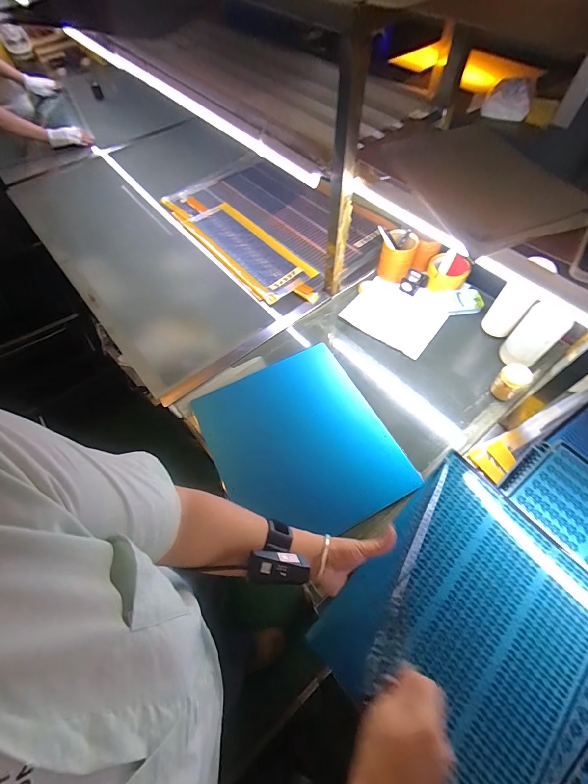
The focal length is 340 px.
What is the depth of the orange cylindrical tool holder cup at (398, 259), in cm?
86.7
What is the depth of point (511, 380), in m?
0.66
